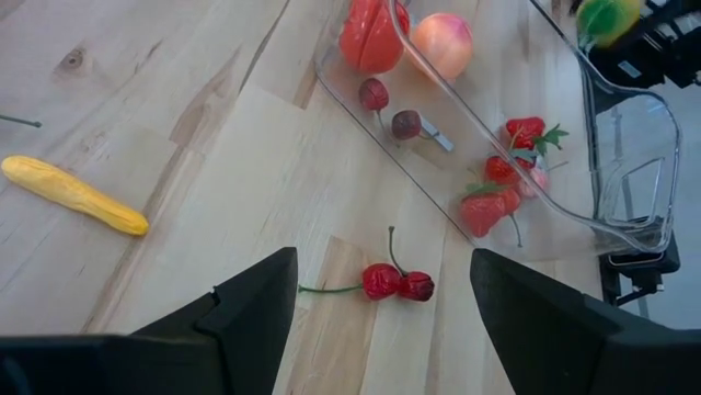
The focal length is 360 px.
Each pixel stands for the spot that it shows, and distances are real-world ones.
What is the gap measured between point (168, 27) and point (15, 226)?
0.473 feet

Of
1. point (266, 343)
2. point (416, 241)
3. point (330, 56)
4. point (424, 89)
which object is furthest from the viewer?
point (424, 89)

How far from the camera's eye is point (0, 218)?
0.16 metres

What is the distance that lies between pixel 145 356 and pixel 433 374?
0.734ft

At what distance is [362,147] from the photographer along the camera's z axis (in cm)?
26.4

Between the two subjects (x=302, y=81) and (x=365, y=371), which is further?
(x=302, y=81)

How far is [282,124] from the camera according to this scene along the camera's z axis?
241 millimetres

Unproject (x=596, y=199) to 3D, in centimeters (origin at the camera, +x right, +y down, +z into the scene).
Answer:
(26.5, -0.2, 38.4)

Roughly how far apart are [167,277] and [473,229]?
0.693ft

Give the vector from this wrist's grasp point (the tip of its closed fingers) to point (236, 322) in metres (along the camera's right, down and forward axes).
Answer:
(-0.031, 0.003, -0.046)

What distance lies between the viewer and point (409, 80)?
1.005ft

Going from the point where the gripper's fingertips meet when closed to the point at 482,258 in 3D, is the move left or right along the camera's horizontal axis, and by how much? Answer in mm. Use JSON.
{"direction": "right", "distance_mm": 26}

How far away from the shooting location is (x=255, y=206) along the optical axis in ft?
0.70

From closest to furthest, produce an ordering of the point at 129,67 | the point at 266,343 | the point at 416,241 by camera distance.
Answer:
the point at 266,343 < the point at 129,67 < the point at 416,241

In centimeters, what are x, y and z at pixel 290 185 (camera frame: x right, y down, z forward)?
(-4.0, -1.0, 22.8)

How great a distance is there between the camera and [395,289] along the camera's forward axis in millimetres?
219

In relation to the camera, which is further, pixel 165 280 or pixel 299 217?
pixel 299 217

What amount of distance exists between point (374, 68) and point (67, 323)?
23.5 centimetres

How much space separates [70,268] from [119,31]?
0.14 metres

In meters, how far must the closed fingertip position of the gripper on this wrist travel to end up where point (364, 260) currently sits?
0.13

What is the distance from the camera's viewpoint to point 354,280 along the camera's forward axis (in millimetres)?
226

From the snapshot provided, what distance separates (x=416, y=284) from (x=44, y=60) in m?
0.25

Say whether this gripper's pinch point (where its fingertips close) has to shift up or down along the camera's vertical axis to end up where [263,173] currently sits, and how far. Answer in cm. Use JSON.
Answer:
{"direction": "up", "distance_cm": 3.6}

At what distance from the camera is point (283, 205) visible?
222 millimetres

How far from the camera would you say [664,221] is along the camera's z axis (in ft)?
1.01

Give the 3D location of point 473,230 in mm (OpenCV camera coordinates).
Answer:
(93, 23, 275)

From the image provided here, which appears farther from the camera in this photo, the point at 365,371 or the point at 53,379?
the point at 365,371
